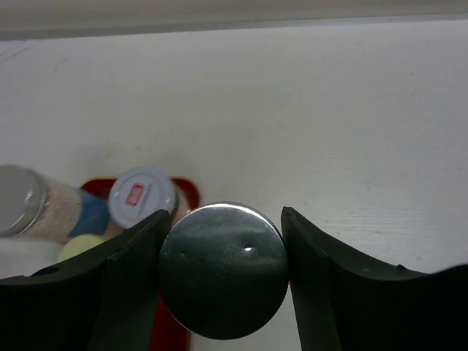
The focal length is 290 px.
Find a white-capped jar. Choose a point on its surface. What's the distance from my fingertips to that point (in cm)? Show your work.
Where the fingertips would meet: pixel (225, 215), depth ≈ 14.9 cm
White-capped jar: pixel (142, 191), depth ≈ 26.8 cm
Forward = object depth − fingertip depth = 26.8 − 14.9 = 11.9 cm
Right of the fingertips ≈ -8.2 cm
Down from the fingertips ≈ -0.6 cm
Distance = √(forward² + right² + down²) = √(11.9² + (-8.2)² + (-0.6)²) = 14.5 cm
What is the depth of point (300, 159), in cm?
36.0
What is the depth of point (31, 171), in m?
0.23
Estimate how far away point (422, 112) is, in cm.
35.9
